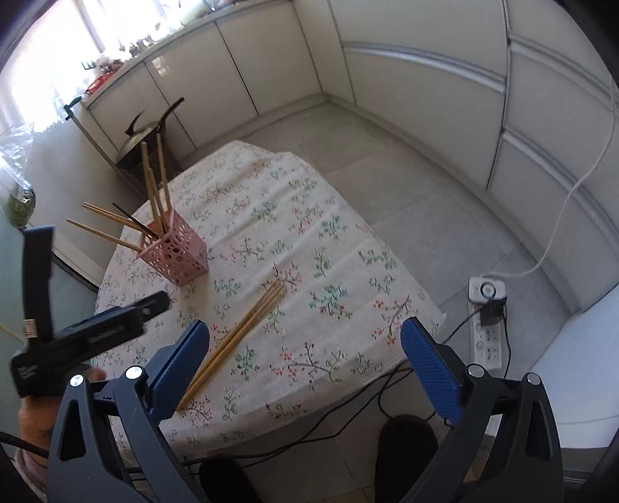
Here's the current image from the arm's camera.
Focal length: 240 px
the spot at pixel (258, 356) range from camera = 10 inches
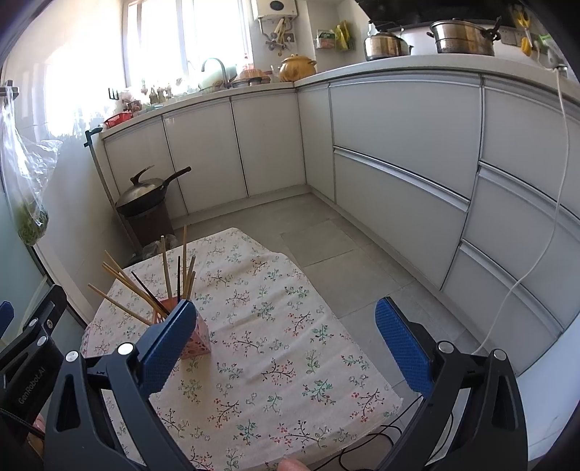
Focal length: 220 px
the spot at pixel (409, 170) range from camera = 24 inches
